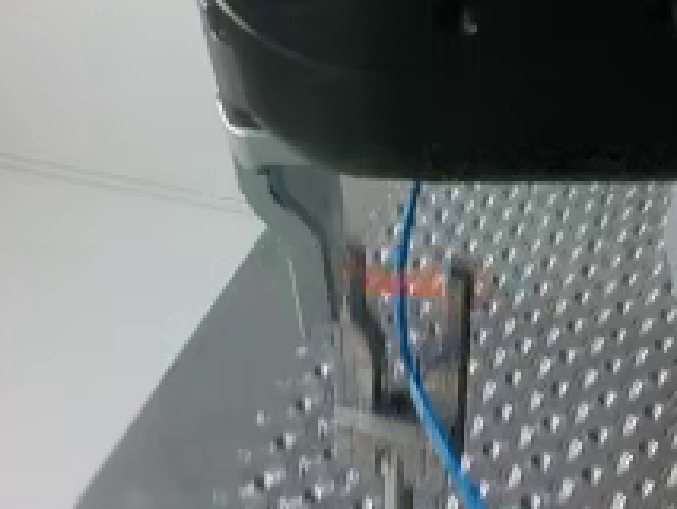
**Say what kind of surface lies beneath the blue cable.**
The blue cable is above a grey metallic-looking surface covered in rows of small holes or bumps.

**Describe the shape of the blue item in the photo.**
It is long, thin and gently curved, like a cord.

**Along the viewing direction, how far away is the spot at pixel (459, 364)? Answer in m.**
0.218m.

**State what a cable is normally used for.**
A cable is normally used to carry electrical power or data between devices.

